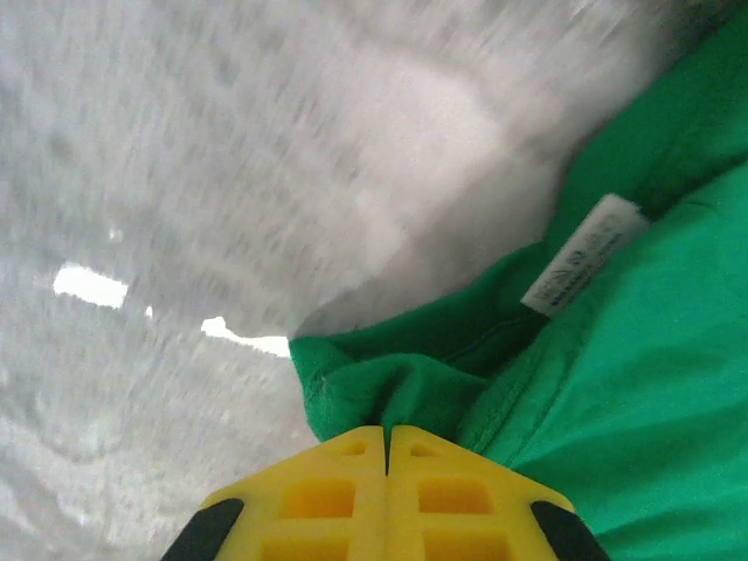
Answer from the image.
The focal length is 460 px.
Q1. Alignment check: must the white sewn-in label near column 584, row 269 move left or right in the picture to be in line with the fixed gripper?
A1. left

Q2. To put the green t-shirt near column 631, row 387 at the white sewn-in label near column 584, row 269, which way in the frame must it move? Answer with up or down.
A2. up

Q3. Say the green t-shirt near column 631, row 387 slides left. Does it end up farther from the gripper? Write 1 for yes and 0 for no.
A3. 0

